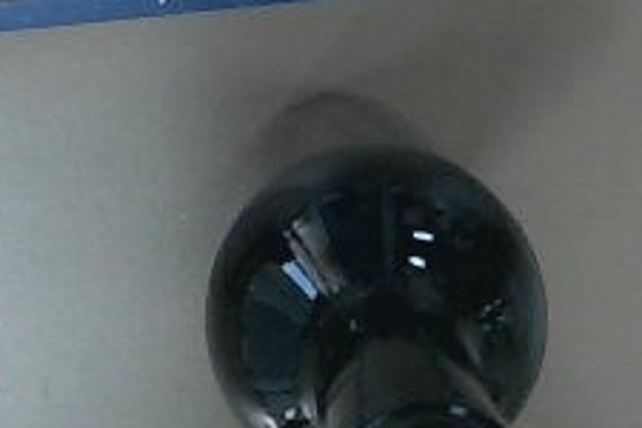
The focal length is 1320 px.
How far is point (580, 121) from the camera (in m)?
0.42
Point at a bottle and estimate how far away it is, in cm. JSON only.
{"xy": [378, 306], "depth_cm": 24.4}
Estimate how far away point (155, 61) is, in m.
0.42
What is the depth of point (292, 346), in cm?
25.7
